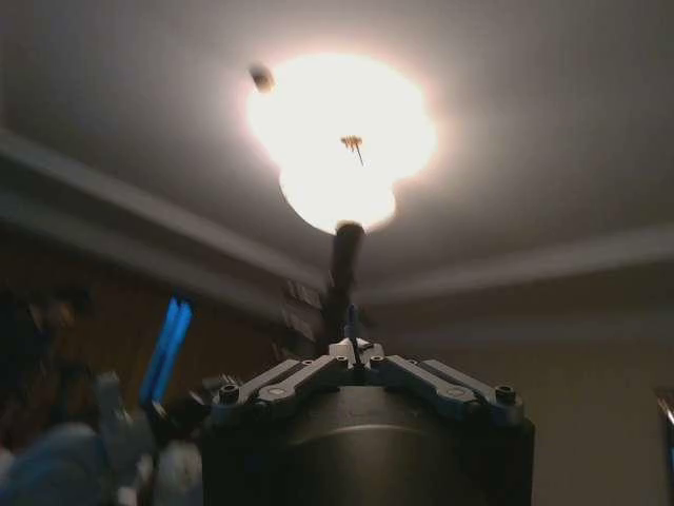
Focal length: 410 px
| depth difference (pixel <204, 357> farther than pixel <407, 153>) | 2.84m |
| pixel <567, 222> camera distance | 2.52m |
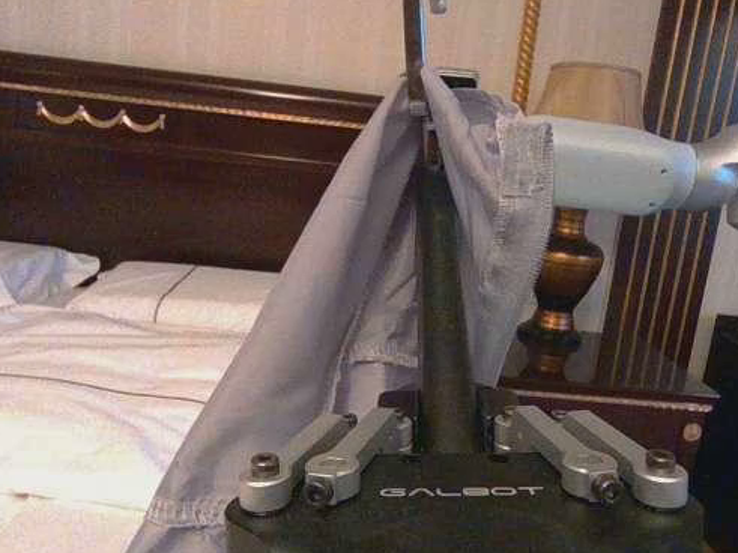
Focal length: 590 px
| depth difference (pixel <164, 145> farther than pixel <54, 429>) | 0.91m |
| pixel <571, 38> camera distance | 1.68m |
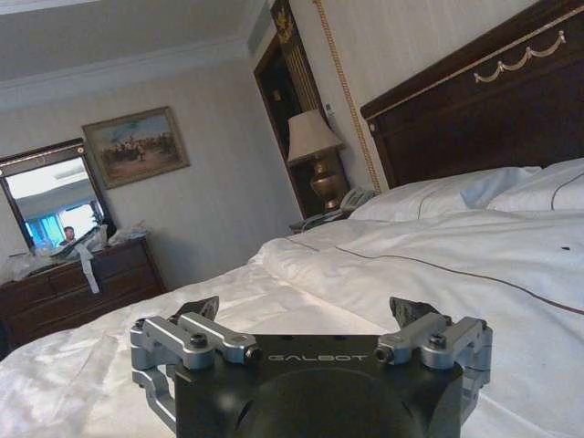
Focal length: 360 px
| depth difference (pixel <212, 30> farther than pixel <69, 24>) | 0.83m |
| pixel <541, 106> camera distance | 1.25m |
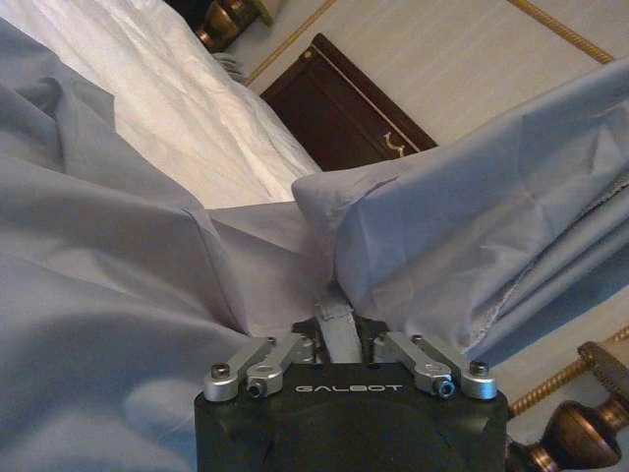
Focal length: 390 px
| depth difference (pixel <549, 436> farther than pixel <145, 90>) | 0.67m |
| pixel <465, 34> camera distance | 2.01m |
